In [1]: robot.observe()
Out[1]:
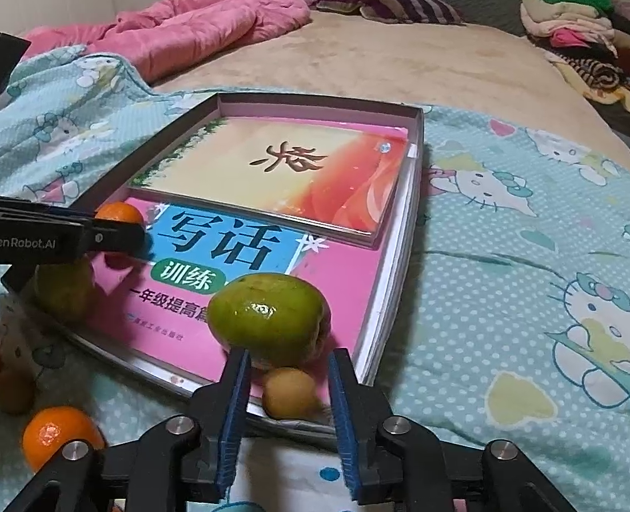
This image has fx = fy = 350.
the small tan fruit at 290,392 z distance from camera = 5 inches.
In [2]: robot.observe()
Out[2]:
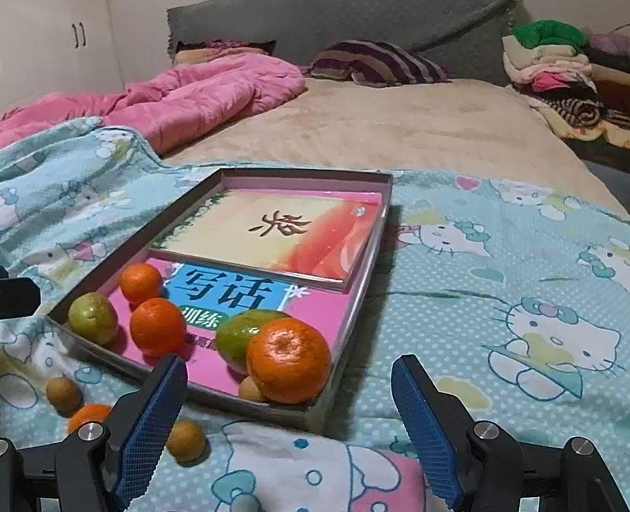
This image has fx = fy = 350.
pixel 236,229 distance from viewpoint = 14 inches.
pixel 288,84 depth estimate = 45 inches.
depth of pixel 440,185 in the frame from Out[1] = 10 inches.
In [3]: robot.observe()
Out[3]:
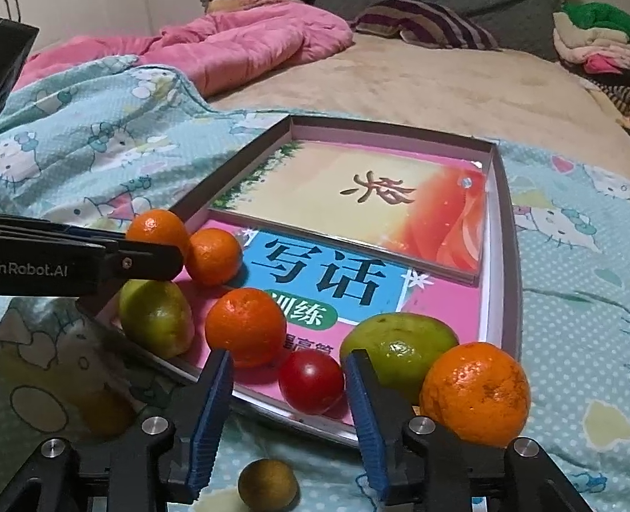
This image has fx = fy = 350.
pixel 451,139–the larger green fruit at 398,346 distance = 10 inches.
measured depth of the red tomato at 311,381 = 6 inches.
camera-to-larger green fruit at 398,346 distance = 5 inches.
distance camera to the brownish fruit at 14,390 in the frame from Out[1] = 5 inches.
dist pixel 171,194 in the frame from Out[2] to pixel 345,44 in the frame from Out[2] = 53 inches.
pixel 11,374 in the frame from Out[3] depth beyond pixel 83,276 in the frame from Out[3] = 1 inch.
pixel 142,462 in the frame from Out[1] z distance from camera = 2 inches.
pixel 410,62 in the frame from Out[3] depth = 32 inches.
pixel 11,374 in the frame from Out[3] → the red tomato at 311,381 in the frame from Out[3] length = 6 inches.
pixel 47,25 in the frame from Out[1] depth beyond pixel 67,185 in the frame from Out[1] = 48 inches.
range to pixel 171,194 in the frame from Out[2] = 18 inches.
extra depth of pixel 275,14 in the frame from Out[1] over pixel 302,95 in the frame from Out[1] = 21 inches.
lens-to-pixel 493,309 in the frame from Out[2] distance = 9 inches.
